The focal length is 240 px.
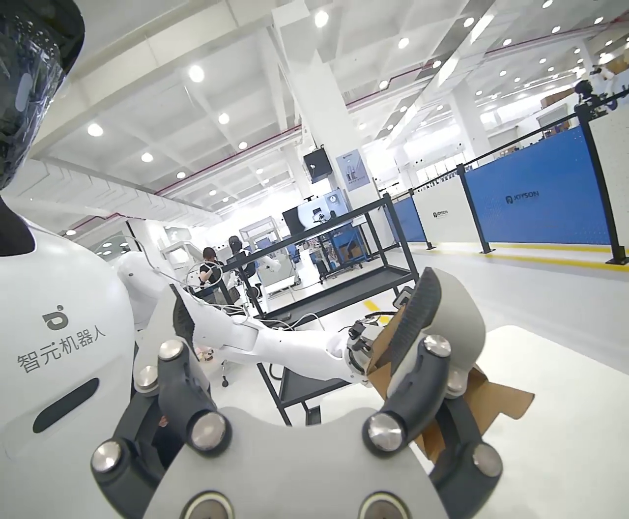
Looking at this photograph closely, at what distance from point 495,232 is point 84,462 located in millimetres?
2852

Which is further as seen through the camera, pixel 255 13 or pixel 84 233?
pixel 84 233

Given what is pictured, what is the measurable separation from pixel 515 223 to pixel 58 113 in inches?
239.53

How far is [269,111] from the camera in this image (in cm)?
514.9

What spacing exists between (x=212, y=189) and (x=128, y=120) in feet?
7.896

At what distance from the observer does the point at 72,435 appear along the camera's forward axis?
0.206 metres

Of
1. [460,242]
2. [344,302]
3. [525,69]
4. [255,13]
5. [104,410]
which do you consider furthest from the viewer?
[525,69]

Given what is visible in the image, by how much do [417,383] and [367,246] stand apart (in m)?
3.598

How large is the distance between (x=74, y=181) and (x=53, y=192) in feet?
1.392

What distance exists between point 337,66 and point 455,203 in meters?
3.646

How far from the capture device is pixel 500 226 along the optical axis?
6.949 feet

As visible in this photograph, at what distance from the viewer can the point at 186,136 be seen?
16.238ft

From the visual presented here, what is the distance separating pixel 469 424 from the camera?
0.230 feet

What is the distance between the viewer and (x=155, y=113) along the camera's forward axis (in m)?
4.305

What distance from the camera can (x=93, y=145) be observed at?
4.218 metres

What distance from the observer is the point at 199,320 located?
0.496 m

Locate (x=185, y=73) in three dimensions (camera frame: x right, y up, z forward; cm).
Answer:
(-206.8, 308.8, 393.4)

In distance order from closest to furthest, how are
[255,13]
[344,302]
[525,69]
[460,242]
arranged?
[344,302] < [460,242] < [255,13] < [525,69]

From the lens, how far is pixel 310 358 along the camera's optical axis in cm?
48.7

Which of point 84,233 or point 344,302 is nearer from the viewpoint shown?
point 344,302

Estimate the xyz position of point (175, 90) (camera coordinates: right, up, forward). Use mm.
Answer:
(-2349, 2924, 4117)

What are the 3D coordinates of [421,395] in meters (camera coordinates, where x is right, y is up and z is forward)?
(0.031, -0.039, 0.063)

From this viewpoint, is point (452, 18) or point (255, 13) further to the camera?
point (452, 18)
